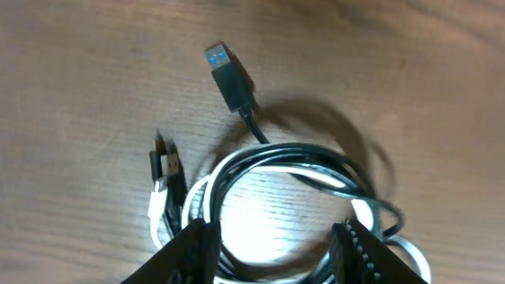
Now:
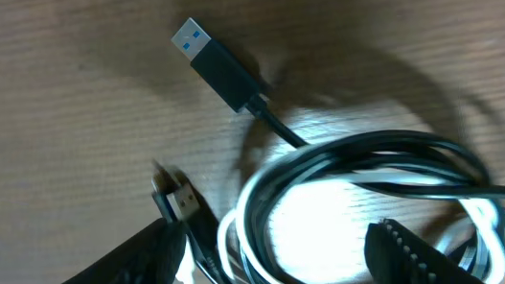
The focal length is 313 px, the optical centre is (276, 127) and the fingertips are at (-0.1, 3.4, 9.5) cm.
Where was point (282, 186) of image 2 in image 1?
[246, 166]
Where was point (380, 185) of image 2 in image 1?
[308, 178]
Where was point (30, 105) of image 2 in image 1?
[84, 63]
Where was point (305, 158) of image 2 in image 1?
[268, 149]
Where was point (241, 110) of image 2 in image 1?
[234, 112]
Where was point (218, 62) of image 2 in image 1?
[230, 77]
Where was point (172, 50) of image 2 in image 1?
[199, 59]
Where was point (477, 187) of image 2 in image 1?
[364, 193]
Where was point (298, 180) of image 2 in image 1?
[258, 164]
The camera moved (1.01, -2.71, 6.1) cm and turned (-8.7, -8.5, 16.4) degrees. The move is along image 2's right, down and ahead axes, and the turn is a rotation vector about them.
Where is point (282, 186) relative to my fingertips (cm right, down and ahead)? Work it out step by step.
In image 1: (246, 166)
Lens distortion: small
With the camera's turn undone = (246, 166) rotated by (8.7, 8.5, -16.4) degrees = (297, 119)
Parallax in y = 119 - 186 = -67 px
Pixels from centre = 119 - 127 = -8 px
Depth = (focal length * move down - pixels from centre * move ahead) / parallax = (313 * (-2.71) - (-8) * 6.1) / (-67) = (-848.23 - (-48.8)) / (-67) = -799.43 / (-67) = 11.9 cm
Right of the camera = (x - centre x) * depth / focal length = (282 - 276) * 11.9 / 313 = 0.2 cm
Down from the camera = (y - centre y) * depth / focal length = (186 - 127) * 11.9 / 313 = 2.2 cm
From the fingertips = (right, down, depth) - fingertips = (0.2, 2.2, 11.9) - (-0.1, 3.4, 9.5) = (0.3, -1.2, 2.4) cm
If I closed now, would that point be between the fingertips? no
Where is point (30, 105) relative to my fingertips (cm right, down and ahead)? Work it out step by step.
In image 1: (84, 63)
Lens distortion: small
With the camera's turn undone = (84, 63) rotated by (8.7, 8.5, -16.4) degrees = (122, 68)
Parallax in x = 122 - 30 = 92 px
Pixels from centre = 122 - 276 = -154 px
Depth = (focal length * move right - pixels from centre * move ahead) / parallax = (313 * 1.01 - (-154) * 6.1) / 92 = (316.13 - (-939.4)) / 92 = 1255.53 / 92 = 13.6 cm
Right of the camera: about -10.9 cm
Down from the camera: about -1.0 cm
From the fingertips = (right, down, depth) - fingertips = (-10.9, -1.0, 13.6) - (-0.1, 3.4, 9.5) = (-10.8, -4.4, 4.1) cm
If I closed now, would that point be between the fingertips? no
